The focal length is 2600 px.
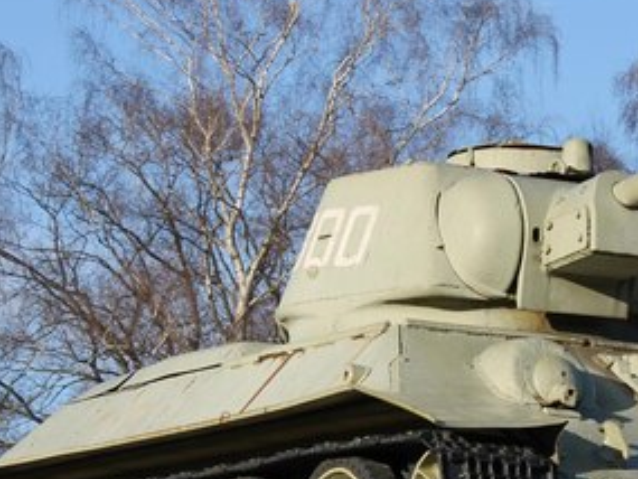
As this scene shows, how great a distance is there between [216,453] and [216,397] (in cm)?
32

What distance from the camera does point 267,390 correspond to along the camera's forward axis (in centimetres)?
1404

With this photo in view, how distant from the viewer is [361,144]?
29956mm

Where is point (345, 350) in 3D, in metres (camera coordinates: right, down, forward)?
(0.14, 0.59, 13.82)

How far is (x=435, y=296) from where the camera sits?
14.7 meters

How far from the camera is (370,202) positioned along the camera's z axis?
1555 centimetres

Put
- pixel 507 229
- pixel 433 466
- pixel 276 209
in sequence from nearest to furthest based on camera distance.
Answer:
pixel 433 466
pixel 507 229
pixel 276 209

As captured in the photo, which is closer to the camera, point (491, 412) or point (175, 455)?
point (491, 412)

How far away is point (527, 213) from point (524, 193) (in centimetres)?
21

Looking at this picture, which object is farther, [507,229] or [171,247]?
[171,247]

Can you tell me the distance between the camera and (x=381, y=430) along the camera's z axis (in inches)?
512

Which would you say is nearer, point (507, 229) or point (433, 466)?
point (433, 466)

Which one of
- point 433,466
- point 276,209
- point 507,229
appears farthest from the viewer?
point 276,209

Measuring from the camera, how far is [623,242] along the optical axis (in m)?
14.3

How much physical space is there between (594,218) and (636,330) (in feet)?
3.73

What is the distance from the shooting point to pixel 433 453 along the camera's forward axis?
39.9 feet

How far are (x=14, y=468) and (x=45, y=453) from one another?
468 millimetres

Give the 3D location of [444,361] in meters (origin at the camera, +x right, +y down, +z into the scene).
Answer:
(0.65, 0.63, 13.42)

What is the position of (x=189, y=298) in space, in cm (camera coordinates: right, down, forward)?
(-152, 69, 3047)

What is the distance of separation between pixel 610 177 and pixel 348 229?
1.85 metres

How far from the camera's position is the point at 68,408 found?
17.0m

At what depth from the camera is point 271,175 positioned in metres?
30.0

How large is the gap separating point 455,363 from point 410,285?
144cm
